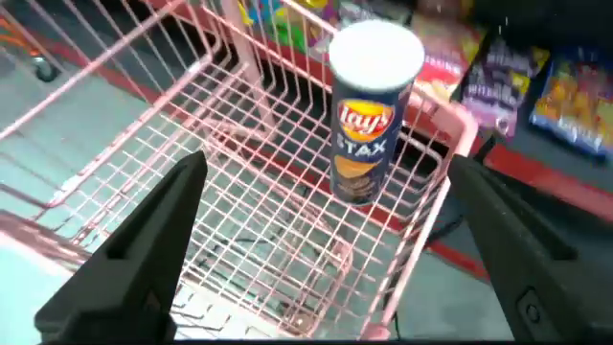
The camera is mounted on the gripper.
Prompt: which is nearer, the can near [369, 114] or point [30, 21]
Answer in a sentence.
Response: The can near [369, 114] is in front.

Prompt: does point [359, 69] sit closer to the lens than point [465, 320] does
Yes or no?
Response: Yes

Prompt: What depth would a depth sensor at the camera report for point [432, 77]? Tell me briefly.
Response: Around 58.0 centimeters.

Prompt: How far does the camera sit from point [517, 160]? Tell me briefly.
Response: Roughly 56.1 centimeters.

Prompt: Compute the depth of point [229, 228] in camera coordinates. Tell me briefly.
Response: Approximately 97.7 centimeters.

